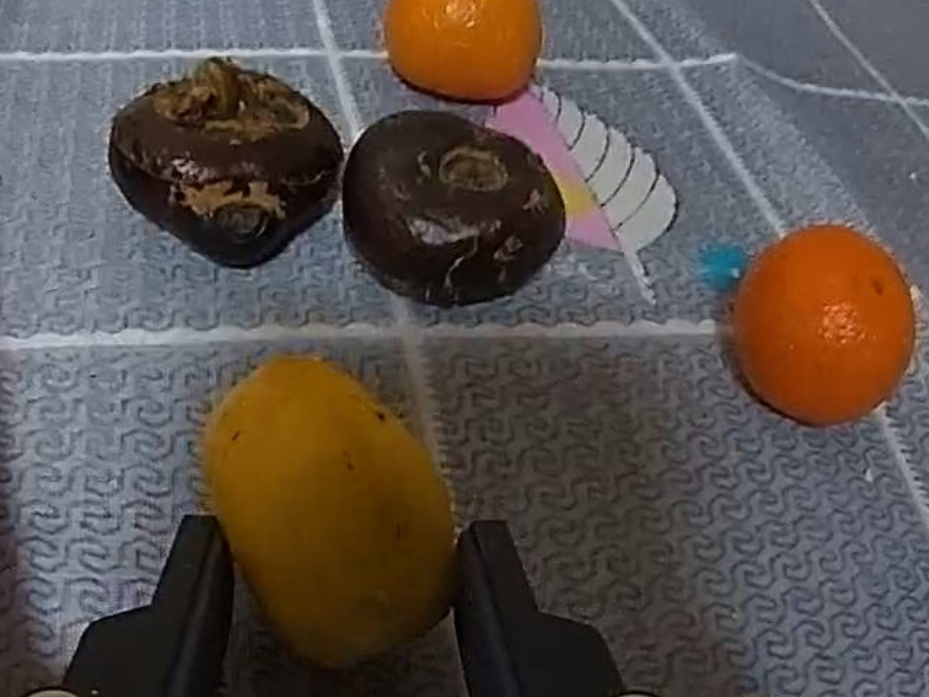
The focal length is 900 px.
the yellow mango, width 2.8 centimetres
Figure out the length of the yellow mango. 4.1 centimetres
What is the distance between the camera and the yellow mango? 10.4 centimetres
